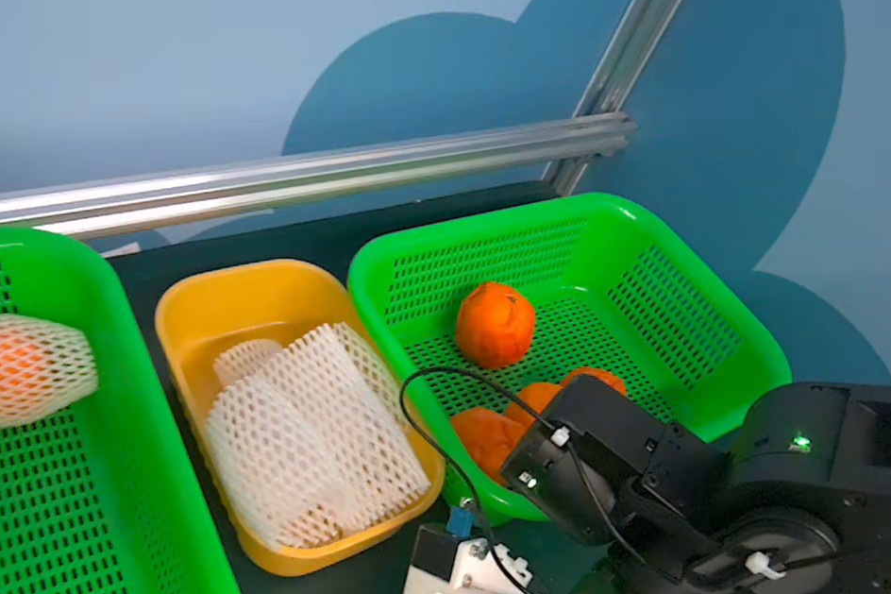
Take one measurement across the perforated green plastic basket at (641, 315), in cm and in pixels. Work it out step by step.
True size ≈ 38.1 cm
Edge pixels: (356, 255), (775, 341)
Size in the image = sqrt((775 - 356)^2 + (341 - 255)^2) = 428 px
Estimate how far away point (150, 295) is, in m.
0.55
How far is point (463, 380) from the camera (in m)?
0.58
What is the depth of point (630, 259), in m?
0.64
